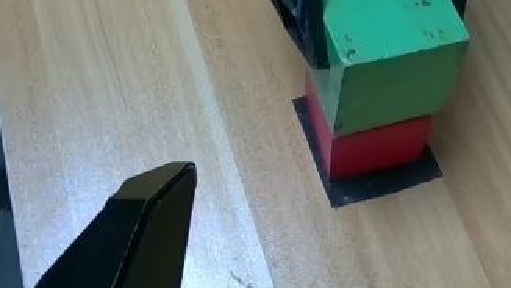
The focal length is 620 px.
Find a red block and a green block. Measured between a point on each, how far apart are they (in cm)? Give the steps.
Red block: pixel (355, 155), depth: about 24.3 cm
Green block: pixel (397, 38), depth: about 18.7 cm
Difference in the image plane: about 3.7 cm
Depth difference = 24.3 - 18.7 = 5.6 cm
Straight-line distance = sqrt(difference in the image plane^2 + depth difference^2) = sqrt(3.7^2 + 5.6^2) = 6.7 cm
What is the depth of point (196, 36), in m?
0.290
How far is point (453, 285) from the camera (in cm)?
24.3
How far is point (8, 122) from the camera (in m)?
0.265
